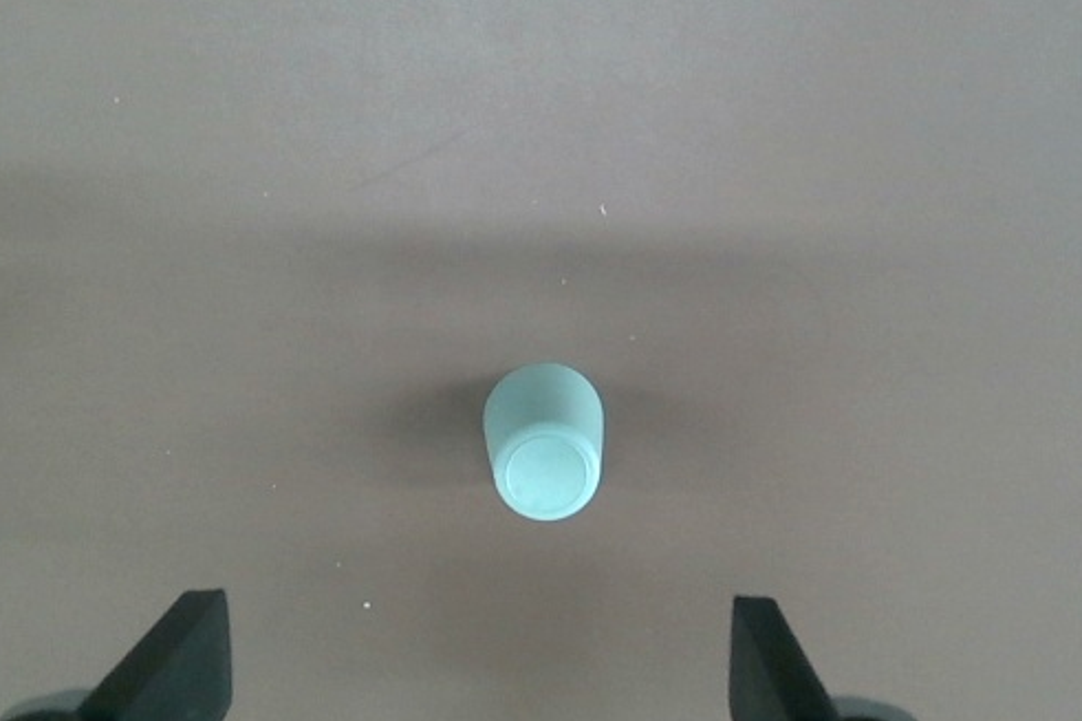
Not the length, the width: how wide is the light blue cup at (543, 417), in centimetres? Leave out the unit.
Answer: 6.2
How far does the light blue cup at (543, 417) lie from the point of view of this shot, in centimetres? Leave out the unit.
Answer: 45.4
